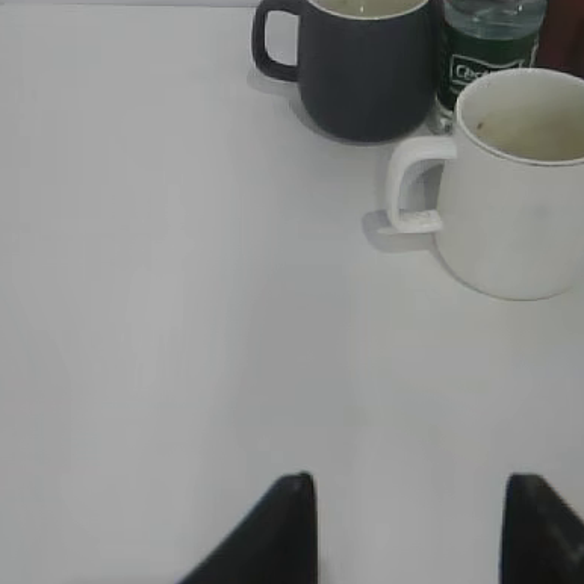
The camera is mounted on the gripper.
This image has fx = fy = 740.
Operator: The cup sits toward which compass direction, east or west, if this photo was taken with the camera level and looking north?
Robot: East.
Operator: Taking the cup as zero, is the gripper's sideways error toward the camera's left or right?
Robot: Left.
